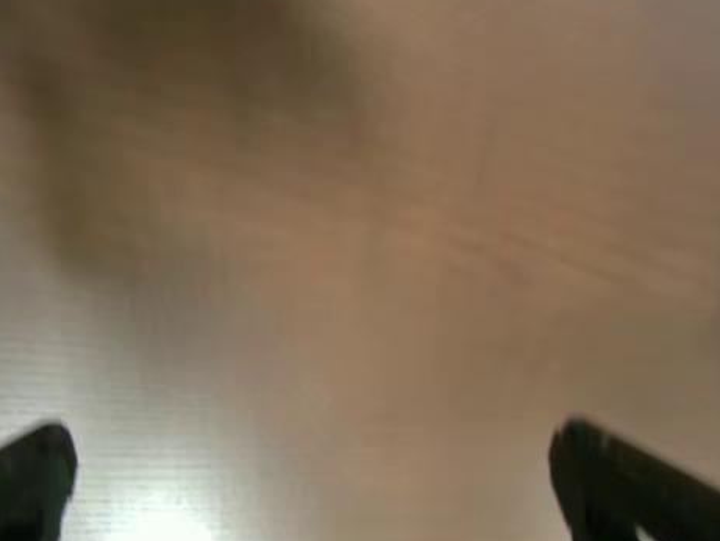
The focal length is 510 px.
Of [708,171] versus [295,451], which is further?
[708,171]

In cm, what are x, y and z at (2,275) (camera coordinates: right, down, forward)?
(-13.1, 0.2, 17.4)

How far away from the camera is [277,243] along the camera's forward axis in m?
0.217

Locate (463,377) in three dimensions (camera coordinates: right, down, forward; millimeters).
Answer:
(53, 55, 269)

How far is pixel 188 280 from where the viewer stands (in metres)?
0.203

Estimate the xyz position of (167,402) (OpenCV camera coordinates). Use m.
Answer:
(-0.080, 0.055, 0.204)

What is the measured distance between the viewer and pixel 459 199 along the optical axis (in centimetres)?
25.5

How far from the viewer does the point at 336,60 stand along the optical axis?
22.0cm

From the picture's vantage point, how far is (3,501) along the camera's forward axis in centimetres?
7.1

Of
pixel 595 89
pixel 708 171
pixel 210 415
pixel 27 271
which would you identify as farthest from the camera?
pixel 708 171

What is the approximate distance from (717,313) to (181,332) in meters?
0.341

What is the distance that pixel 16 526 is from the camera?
0.257 ft

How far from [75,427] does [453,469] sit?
18.6 cm

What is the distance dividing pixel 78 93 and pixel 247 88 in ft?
0.211

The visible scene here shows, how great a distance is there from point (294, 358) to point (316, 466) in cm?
5.5

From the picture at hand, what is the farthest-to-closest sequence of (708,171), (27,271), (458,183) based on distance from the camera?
(708,171) > (458,183) > (27,271)

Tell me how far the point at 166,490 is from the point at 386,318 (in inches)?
4.85

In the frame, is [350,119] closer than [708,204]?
Yes

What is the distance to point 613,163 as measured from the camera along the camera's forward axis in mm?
296

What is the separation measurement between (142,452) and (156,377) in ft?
0.105

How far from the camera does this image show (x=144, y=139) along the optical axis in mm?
190

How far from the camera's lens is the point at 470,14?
0.246 meters

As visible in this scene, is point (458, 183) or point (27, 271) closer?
point (27, 271)
